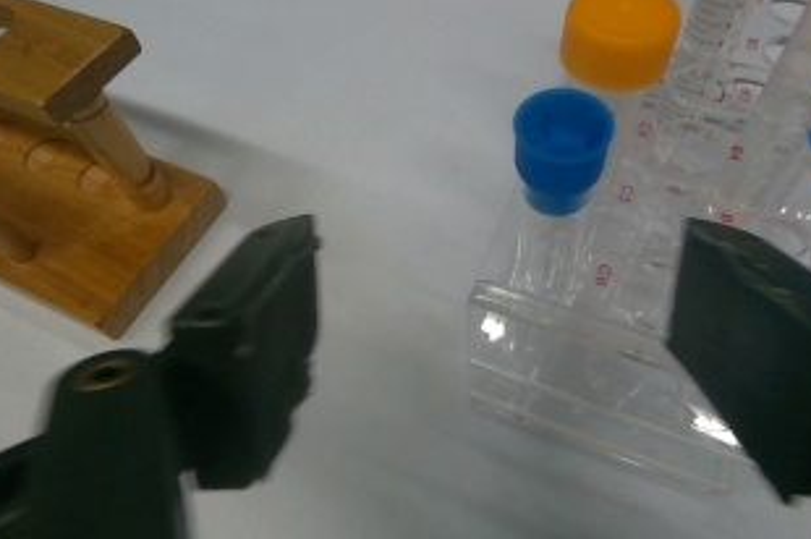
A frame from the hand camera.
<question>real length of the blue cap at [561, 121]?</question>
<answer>22 millimeters</answer>
